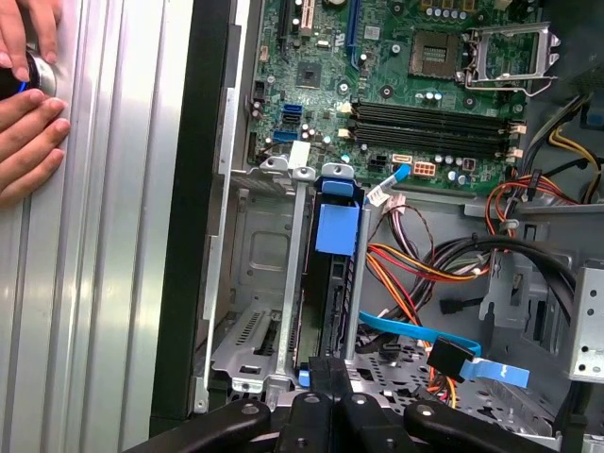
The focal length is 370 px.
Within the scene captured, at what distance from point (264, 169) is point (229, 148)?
0.075 ft

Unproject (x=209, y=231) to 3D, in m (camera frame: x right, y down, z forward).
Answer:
(-0.047, 0.000, 0.190)

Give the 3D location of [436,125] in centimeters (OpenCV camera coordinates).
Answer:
(11.9, -9.3, 32.9)

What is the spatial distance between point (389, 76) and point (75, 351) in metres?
0.402

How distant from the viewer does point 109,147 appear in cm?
36.1

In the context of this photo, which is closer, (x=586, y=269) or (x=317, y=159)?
(x=586, y=269)

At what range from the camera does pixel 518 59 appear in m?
0.330

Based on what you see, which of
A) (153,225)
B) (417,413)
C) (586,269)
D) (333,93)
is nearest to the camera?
(417,413)

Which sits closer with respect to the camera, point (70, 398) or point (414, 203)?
point (414, 203)

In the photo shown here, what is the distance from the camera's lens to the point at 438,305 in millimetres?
357

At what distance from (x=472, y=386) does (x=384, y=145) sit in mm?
208

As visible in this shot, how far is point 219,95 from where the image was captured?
0.185 meters

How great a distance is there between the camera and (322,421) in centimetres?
9.9

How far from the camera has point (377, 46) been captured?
1.095 feet

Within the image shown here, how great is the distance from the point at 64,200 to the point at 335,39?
301 millimetres

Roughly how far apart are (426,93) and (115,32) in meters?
0.299

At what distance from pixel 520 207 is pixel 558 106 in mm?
111

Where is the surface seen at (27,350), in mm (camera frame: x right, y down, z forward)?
(-274, 119, 369)

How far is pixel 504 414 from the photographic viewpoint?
0.228 m

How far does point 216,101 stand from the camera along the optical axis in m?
0.185

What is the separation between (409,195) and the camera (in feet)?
1.142

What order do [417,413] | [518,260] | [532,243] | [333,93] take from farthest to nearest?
[333,93], [518,260], [532,243], [417,413]

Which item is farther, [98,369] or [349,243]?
[98,369]
